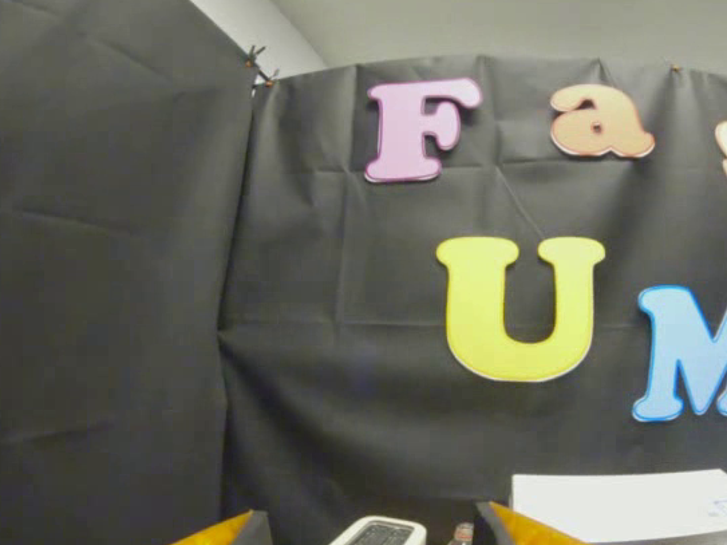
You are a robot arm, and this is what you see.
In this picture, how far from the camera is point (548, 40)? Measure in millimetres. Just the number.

2005

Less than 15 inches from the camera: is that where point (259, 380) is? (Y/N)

N

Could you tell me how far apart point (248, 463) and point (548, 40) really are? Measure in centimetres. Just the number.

272.1

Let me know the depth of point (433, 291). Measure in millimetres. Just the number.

900

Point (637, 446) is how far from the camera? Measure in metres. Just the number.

0.702

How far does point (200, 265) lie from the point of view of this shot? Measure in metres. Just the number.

0.931

